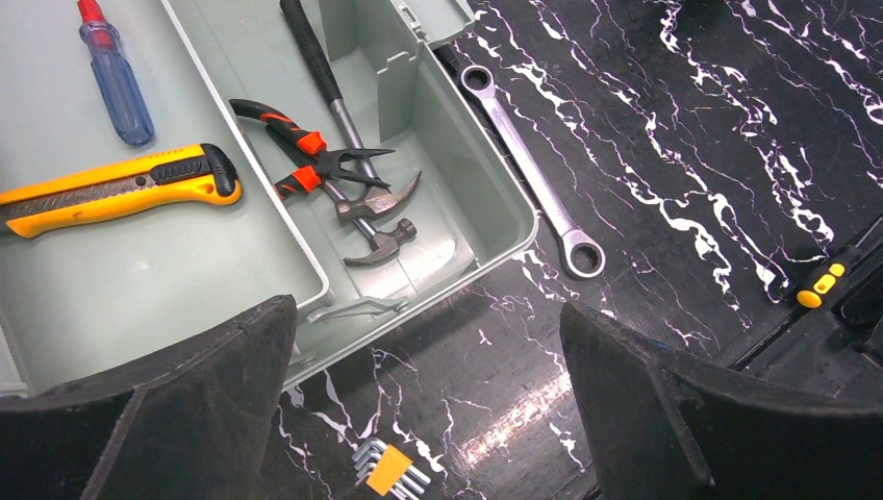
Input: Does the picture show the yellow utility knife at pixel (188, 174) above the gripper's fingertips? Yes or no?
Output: Yes
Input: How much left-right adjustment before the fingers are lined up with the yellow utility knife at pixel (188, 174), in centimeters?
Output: 13.4 centimetres to the left
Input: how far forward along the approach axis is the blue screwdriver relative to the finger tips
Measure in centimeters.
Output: 15.4 centimetres
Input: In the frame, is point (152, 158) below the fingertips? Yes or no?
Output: No
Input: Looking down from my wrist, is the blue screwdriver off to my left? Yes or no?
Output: Yes
